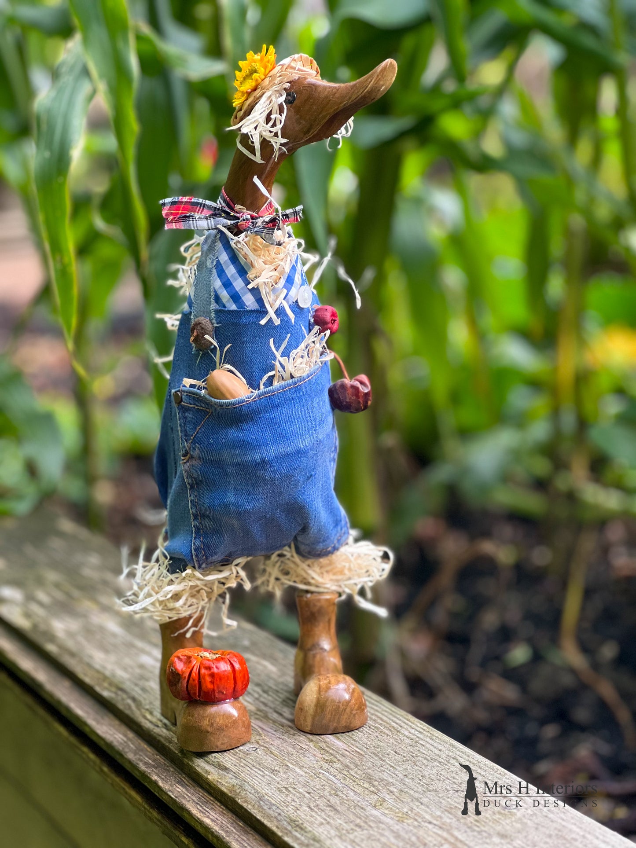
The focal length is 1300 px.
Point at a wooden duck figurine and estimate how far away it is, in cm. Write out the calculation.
Position in the image: (241, 192)
Endpoints: (241, 741), (297, 59)
Size in the image = √((297 − 241)² + (741 − 59)²) = 684 px
True size ≈ 40.0 cm
Depth = focal length × true size ÷ size in the image = 1300 × 40.0 ÷ 684 = 76.0 cm
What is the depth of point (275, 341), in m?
0.75
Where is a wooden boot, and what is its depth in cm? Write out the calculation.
Position in the image: (324, 672)
Endpoints: (310, 592), (332, 732)
Size in the image = √((332 − 310)² + (732 − 592)²) = 142 px
True size ≈ 8.9 cm
Depth = focal length × true size ÷ size in the image = 1300 × 8.9 ÷ 142 = 81.5 cm
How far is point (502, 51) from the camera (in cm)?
109.3
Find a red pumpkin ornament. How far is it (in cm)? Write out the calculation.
Position in the image: (207, 675)
Endpoints: (166, 673), (248, 677)
Size in the image = √((248 − 166)² + (677 − 673)²) = 82 px
True size ≈ 4.9 cm
Depth = focal length × true size ÷ size in the image = 1300 × 4.9 ÷ 82 = 77.7 cm
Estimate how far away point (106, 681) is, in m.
0.90
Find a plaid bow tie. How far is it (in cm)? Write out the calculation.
Position in the image: (226, 217)
Endpoints: (161, 210), (299, 220)
Size in the image = √((299 − 161)² + (220 − 210)²) = 138 px
True size ≈ 8.0 cm
Depth = focal length × true size ÷ size in the image = 1300 × 8.0 ÷ 138 = 75.4 cm
